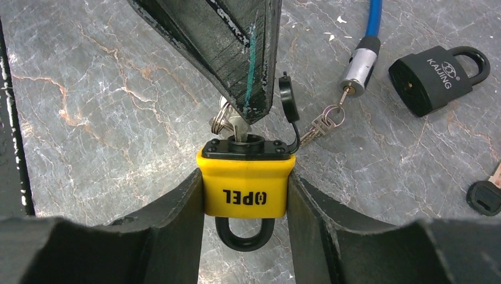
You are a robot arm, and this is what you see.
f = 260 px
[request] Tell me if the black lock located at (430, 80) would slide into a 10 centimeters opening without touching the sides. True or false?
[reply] True.
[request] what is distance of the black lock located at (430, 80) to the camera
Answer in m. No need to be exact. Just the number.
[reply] 0.22
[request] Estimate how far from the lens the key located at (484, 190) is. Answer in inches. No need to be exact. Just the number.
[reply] 9
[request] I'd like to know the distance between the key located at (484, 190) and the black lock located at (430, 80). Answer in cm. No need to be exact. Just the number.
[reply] 11
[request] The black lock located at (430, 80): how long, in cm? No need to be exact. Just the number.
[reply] 9
